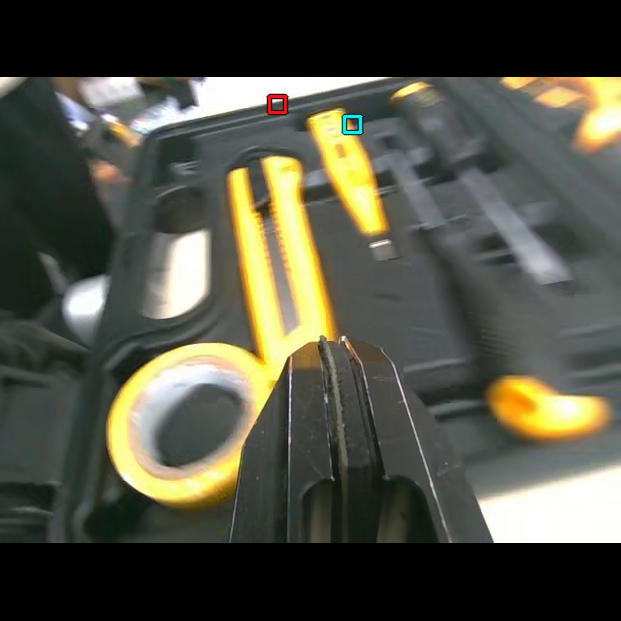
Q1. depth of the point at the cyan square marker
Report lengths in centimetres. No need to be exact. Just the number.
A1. 23

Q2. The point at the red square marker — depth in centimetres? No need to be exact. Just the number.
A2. 24

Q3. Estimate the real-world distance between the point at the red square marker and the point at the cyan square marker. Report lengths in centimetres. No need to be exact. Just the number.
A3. 5

